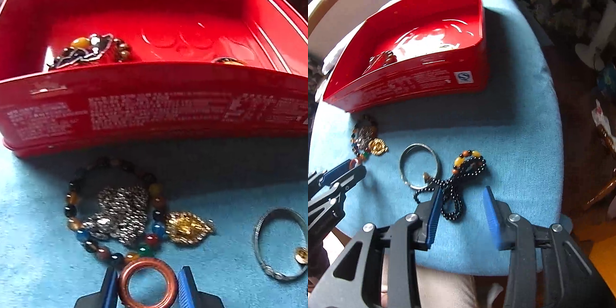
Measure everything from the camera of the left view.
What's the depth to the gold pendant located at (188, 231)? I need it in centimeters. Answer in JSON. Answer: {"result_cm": 14}
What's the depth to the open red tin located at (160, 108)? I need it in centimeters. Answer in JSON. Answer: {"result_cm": 14}
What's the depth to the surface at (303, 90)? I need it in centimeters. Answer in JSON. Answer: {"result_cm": 14}
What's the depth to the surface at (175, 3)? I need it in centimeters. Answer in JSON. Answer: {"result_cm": 28}
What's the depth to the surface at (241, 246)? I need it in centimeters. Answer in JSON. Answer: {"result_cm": 14}
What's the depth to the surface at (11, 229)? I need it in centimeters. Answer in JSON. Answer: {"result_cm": 13}
